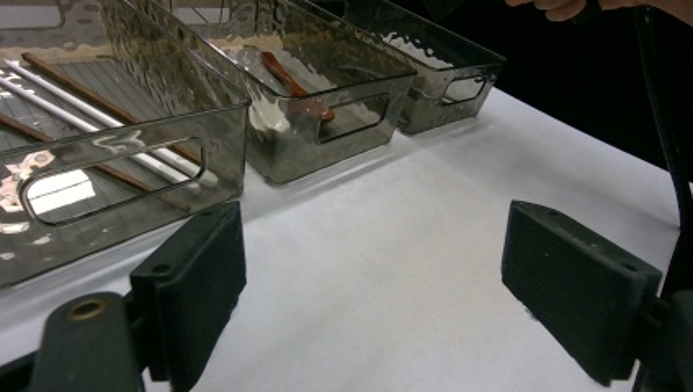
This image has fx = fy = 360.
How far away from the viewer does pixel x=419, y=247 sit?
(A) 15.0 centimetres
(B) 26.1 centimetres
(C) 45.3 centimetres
B
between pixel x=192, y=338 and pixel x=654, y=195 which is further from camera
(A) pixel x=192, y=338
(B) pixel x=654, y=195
B
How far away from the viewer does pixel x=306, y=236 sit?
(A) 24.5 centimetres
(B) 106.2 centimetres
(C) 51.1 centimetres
A
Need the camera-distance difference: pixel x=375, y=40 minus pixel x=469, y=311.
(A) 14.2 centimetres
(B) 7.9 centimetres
A
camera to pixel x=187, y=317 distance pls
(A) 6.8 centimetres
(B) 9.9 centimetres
A
